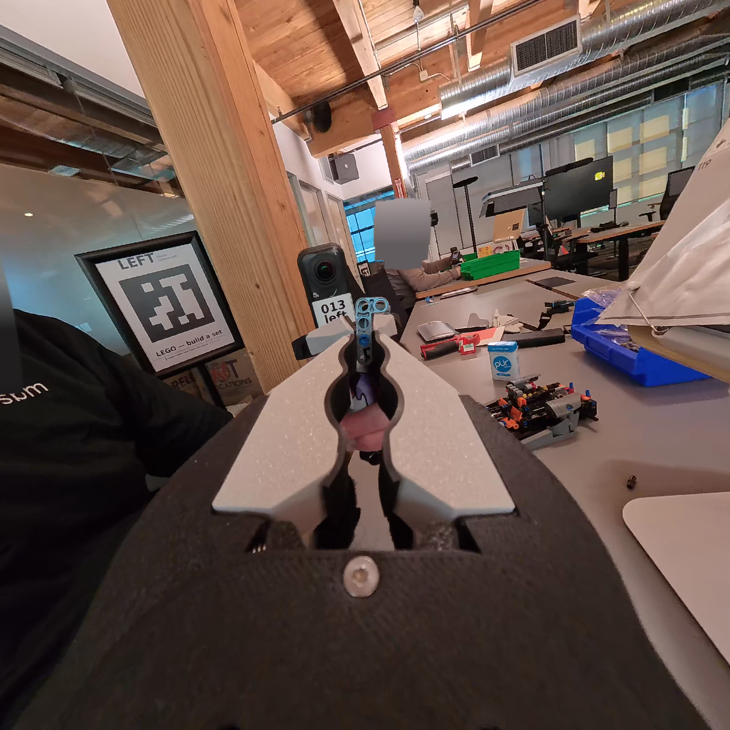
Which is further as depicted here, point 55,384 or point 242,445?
point 55,384

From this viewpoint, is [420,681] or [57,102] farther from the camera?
[57,102]

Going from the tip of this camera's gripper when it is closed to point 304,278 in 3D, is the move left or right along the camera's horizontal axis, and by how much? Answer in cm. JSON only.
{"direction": "left", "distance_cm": 5.7}

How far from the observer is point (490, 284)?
68.15 inches

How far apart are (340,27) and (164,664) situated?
190.33 inches

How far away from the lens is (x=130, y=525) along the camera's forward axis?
28.6cm

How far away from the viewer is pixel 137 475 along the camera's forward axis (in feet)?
1.029

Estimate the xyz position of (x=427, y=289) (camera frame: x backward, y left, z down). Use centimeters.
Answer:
(-195.1, -39.6, -48.1)

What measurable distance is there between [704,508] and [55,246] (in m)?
2.593

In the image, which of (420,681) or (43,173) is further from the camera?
(43,173)

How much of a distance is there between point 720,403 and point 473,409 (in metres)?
0.503

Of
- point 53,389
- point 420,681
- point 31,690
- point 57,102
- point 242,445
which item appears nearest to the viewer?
point 420,681

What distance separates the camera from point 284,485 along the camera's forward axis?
0.222 ft

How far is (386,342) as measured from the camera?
4.81 inches

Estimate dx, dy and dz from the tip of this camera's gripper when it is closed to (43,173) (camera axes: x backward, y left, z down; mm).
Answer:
(-1618, 1856, -1089)

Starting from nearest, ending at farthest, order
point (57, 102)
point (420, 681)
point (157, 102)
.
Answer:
point (420, 681) < point (157, 102) < point (57, 102)

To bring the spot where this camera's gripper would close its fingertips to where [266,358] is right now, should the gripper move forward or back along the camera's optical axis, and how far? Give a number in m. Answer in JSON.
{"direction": "forward", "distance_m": 0.593}

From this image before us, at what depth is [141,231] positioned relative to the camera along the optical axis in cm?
216.1

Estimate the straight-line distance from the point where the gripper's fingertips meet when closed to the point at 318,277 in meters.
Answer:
0.158

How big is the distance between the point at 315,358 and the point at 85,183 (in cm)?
281.3

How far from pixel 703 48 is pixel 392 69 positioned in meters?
5.489

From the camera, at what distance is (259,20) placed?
2.913m

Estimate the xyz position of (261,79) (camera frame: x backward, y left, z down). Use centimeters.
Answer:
(-349.5, 117.8, -326.1)

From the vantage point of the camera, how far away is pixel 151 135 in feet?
8.060

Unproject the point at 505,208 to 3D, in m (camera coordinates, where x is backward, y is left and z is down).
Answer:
(-1.654, -0.761, -0.843)

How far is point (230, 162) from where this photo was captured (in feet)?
1.982

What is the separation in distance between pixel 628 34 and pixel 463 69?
1.781 metres
